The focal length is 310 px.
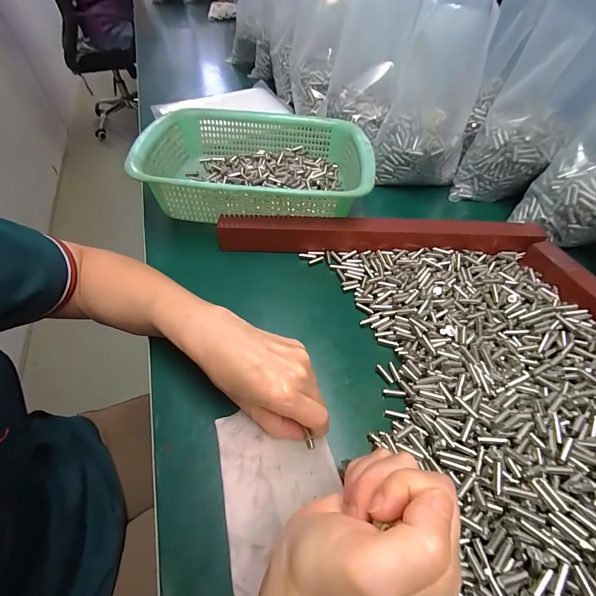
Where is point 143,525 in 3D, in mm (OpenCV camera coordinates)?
(-194, 286, 389)

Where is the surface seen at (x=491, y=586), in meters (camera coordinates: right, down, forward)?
(0.122, 0.182, 0.195)

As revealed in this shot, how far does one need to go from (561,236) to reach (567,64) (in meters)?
0.193

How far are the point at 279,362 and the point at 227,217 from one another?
0.742 feet

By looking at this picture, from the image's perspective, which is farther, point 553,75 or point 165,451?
point 553,75

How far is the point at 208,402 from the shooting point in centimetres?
27.3

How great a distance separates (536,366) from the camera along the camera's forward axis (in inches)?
11.72

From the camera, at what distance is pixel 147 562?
0.361m

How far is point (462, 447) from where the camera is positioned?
241 mm

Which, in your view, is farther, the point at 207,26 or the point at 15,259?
the point at 207,26

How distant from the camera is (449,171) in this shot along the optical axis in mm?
478

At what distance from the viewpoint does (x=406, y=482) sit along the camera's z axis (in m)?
0.145

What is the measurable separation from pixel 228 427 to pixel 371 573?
0.164 metres

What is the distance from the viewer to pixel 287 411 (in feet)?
0.702

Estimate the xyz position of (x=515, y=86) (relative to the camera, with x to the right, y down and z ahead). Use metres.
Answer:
(0.291, -0.284, 0.415)

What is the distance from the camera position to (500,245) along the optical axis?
390mm

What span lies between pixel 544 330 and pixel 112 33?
236.1cm

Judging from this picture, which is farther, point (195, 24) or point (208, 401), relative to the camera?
point (195, 24)

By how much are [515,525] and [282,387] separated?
0.582 ft

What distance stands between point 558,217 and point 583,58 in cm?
17.0

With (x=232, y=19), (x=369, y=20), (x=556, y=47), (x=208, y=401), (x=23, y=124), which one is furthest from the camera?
(x=23, y=124)

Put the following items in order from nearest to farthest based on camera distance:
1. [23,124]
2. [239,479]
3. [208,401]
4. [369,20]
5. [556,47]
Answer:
1. [239,479]
2. [208,401]
3. [556,47]
4. [369,20]
5. [23,124]

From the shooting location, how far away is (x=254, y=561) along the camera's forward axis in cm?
20.7
